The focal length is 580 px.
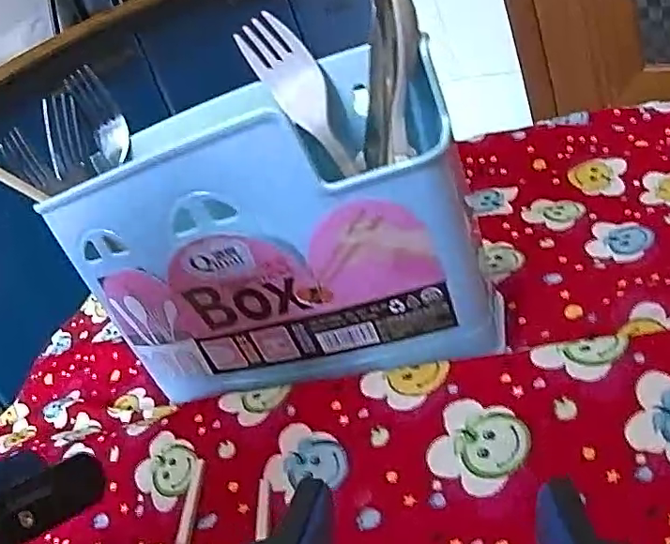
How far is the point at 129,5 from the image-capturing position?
0.759 m

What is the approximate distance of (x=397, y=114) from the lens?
0.228 metres

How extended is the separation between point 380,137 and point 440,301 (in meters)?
0.073

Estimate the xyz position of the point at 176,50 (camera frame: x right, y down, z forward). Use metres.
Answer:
(-0.262, -0.357, 0.856)

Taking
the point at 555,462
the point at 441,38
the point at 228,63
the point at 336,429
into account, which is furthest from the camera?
the point at 441,38

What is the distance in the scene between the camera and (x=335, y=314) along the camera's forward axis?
24.5cm

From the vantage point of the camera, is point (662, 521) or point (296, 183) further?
point (296, 183)

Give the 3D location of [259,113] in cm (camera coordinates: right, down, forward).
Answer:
(-2.8, -5.6, 19.8)

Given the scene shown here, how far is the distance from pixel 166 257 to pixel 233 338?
5.0 centimetres

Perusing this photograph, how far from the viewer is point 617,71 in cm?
119.8

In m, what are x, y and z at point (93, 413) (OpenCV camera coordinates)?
(-0.162, 0.087, 0.349)

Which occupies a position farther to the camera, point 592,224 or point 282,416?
point 592,224

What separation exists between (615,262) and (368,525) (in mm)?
188

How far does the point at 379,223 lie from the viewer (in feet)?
0.717

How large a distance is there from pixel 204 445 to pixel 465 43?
134.7cm

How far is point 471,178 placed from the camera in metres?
0.400

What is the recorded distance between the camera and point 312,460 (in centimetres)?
23.2

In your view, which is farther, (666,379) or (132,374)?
(132,374)

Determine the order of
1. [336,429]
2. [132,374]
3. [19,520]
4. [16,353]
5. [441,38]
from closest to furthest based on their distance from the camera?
[19,520]
[336,429]
[132,374]
[16,353]
[441,38]

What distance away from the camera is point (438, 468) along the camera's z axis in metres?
0.203

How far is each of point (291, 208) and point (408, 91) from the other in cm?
6.8

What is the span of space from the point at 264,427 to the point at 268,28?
182 millimetres

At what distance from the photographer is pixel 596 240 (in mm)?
298
